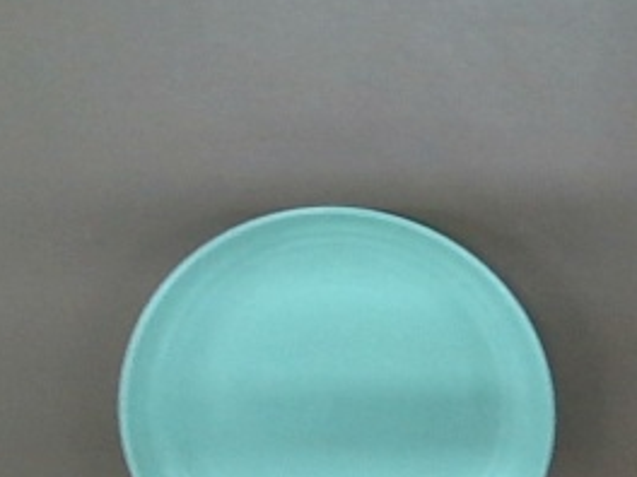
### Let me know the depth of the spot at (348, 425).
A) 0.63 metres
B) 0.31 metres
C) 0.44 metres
C

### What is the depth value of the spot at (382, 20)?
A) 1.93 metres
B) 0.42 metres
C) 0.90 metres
B

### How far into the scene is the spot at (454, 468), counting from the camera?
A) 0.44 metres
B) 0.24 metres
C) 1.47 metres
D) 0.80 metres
A

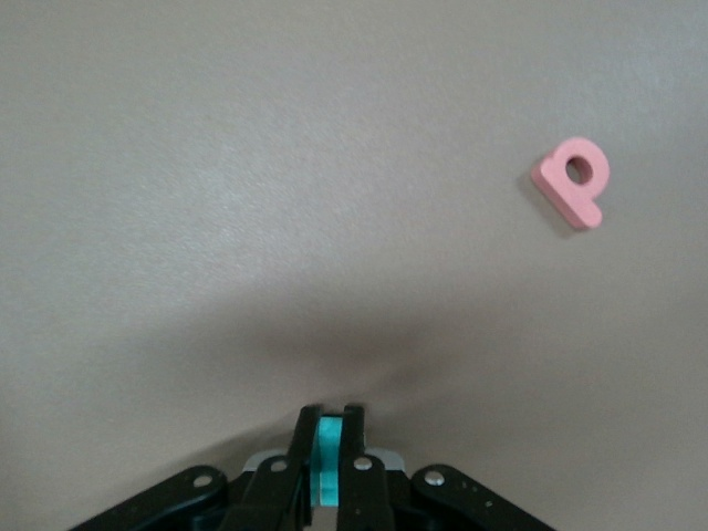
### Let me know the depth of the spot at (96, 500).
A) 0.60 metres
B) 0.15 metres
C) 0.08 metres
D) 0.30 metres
B

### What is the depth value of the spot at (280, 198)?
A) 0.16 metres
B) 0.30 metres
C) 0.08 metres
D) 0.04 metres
A

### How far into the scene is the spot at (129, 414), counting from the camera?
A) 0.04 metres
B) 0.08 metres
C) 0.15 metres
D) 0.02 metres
C

